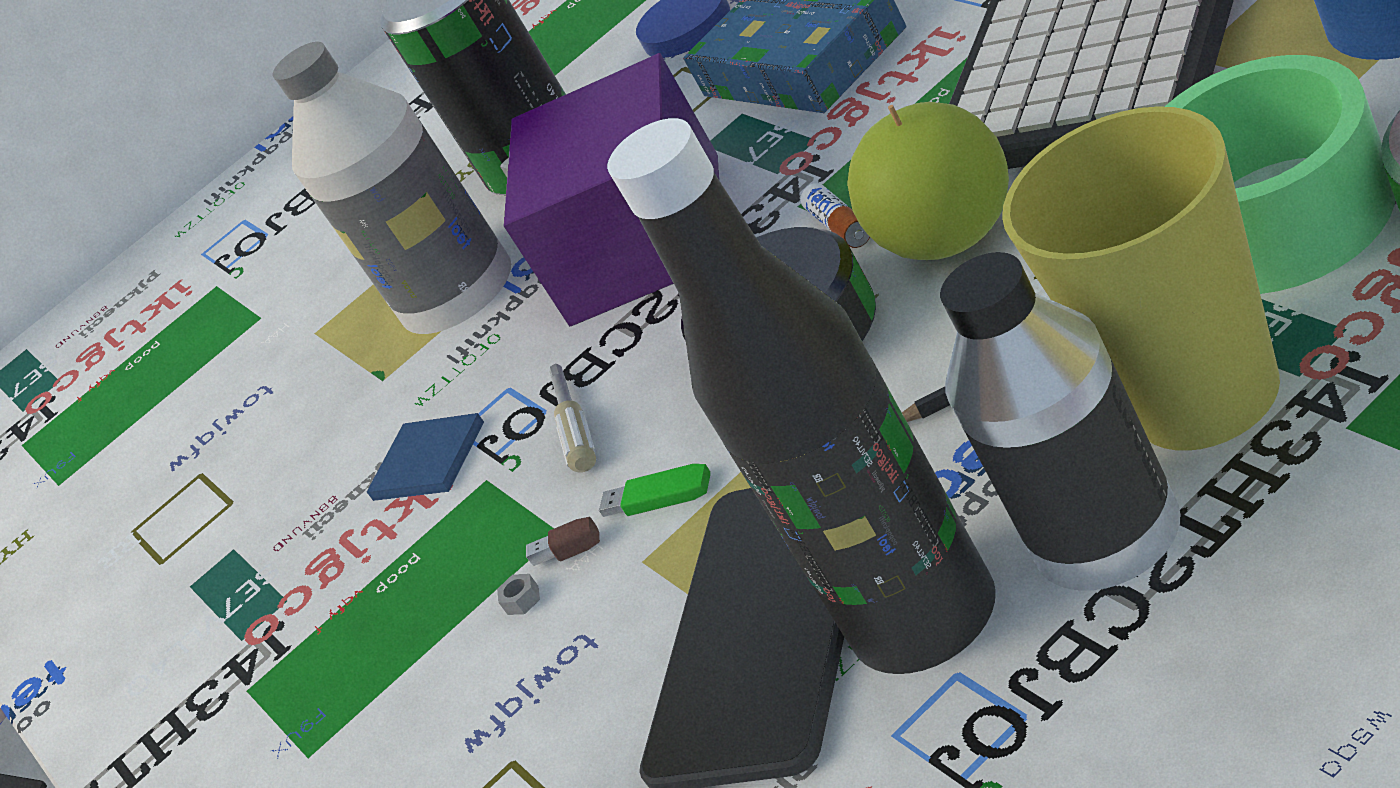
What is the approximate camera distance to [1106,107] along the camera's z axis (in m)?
0.990

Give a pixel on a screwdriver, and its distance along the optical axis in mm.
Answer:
(571, 426), 1003 mm

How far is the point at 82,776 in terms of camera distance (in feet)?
3.287

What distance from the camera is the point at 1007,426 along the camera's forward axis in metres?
0.750

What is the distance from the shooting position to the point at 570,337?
1086 mm

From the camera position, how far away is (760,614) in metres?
0.859

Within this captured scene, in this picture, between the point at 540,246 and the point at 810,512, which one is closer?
the point at 810,512

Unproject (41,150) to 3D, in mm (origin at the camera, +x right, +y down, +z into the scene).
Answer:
(-409, -151, 1355)

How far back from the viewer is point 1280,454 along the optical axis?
2.645ft

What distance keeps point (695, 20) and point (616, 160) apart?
56.3 centimetres

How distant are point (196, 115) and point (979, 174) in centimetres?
64.0

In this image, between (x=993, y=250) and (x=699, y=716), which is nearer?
(x=699, y=716)

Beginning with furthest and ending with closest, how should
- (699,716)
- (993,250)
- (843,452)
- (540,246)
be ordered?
1. (540,246)
2. (993,250)
3. (699,716)
4. (843,452)

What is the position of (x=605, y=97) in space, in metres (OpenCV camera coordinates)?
(-0.048, -0.150, 1.102)

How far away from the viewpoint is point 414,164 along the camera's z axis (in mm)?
1101

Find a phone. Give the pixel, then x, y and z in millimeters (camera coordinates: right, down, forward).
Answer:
(744,661), at (17, 104, 843)

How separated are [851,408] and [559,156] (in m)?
0.378

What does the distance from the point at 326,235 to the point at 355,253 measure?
0.548 feet

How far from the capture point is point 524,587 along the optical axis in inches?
37.01
